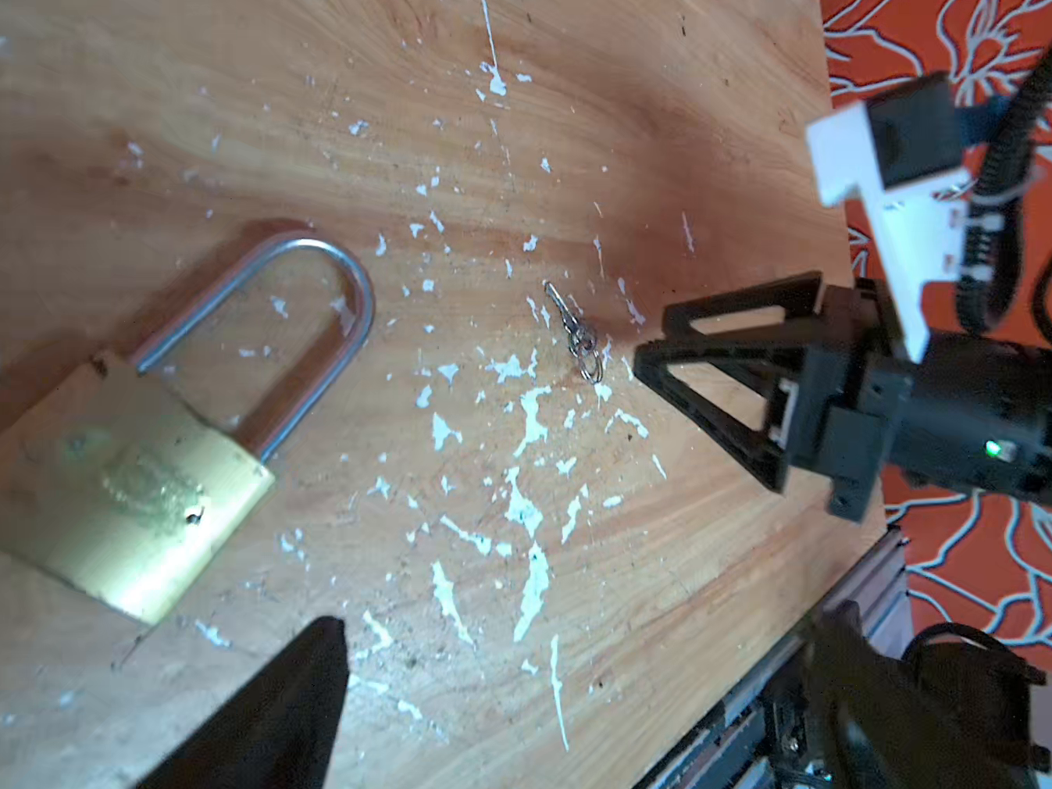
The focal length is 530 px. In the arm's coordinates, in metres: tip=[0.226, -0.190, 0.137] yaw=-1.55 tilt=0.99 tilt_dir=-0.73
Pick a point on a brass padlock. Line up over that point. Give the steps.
Brass padlock: pixel (110, 490)
Going straight down, the gripper lands at: (304, 554)
Offset right in the picture ≈ -0.055 m
Offset up in the picture ≈ 0.023 m
Picture right, in the arm's axes = (cos(yaw), sin(yaw)) = (cos(-1.55), sin(-1.55)) = (0.021, -1.000)
Picture up, in the arm's axes = (-sin(yaw), cos(yaw)) = (1.000, 0.021)
Move = offset right * picture right + offset up * picture up = -0.055 * (0.021, -1.000) + 0.023 * (1.000, 0.021) = (0.022, 0.055) m
New position = tip + move = (0.226, -0.190) + (0.022, 0.055) = (0.248, -0.135) m
Length of the move = sqrt(0.022^2 + 0.055^2) = 0.059 m
Lined up already (within 0.02 m)? 0.059 >= 0.02, so no
